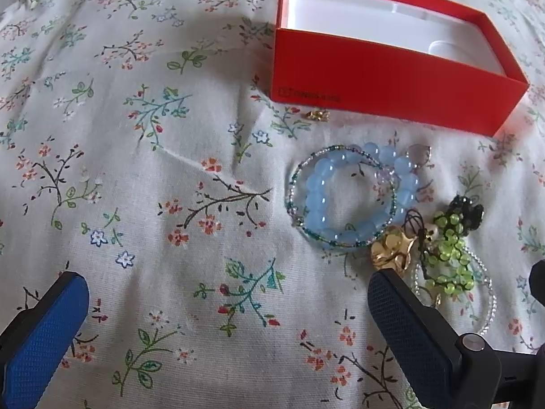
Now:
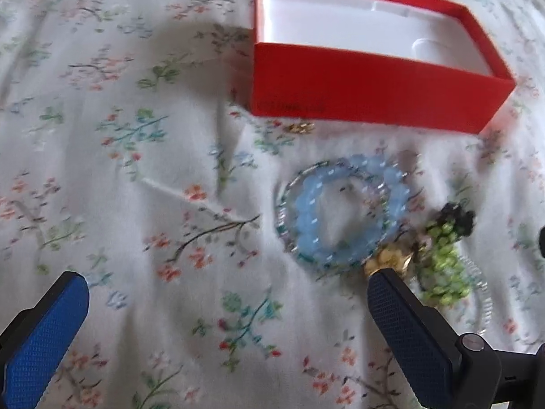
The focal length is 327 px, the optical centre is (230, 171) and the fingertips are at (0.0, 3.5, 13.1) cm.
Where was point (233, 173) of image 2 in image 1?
[249, 150]
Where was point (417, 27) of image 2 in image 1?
[435, 30]
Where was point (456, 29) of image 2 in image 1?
[474, 34]
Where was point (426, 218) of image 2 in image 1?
[434, 209]
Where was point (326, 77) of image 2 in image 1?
[341, 66]
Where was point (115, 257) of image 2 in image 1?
[127, 218]
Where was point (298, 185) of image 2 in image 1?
[310, 166]
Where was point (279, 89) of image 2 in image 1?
[298, 75]
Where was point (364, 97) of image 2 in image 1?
[378, 89]
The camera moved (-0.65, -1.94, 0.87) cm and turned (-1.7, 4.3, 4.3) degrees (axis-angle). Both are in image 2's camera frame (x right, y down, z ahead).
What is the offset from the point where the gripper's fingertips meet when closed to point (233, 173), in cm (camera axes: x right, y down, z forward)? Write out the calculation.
Same point in image 1: (249, 150)
Lens distortion: small
With the camera's turn undone = (249, 150) rotated by (1.7, -4.3, -4.3) degrees = (222, 140)
Disparity in y = 140 - 173 = -33 px
Pixels from centre = 140 - 171 = -31 px
Depth = (focal length × move down - pixels from centre × move ahead) / disparity = (327 × (-1.94) - (-31) × 0.87) / (-33) = (-634.38 - (-26.97)) / (-33) = -607.41 / (-33) = 18.4 cm
Right of the camera = (x - centre x) × depth / focal length = (233 - 230) × 18.4 / 327 = 0.2 cm
Down from the camera = (y - centre y) × depth / focal length = (173 - 171) × 18.4 / 327 = 0.1 cm
Offset = (right, down, depth) - fingertips = (0.2, 0.1, 18.4) - (0.0, 3.5, 13.1) = (0.2, -3.4, 5.3) cm
Is that point where the fingertips would close? no
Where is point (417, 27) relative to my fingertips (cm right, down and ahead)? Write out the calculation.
Same point in image 1: (435, 30)
Lens distortion: too large to triangulate
Estimated depth ≈ 21.4 cm
Right of the camera ≈ 15.1 cm
Down from the camera ≈ -11.6 cm
Offset = (right, down, depth) - fingertips = (15.1, -11.6, 21.4) - (0.0, 3.5, 13.1) = (15.1, -15.1, 8.3) cm
Is that point where the fingertips would close? no
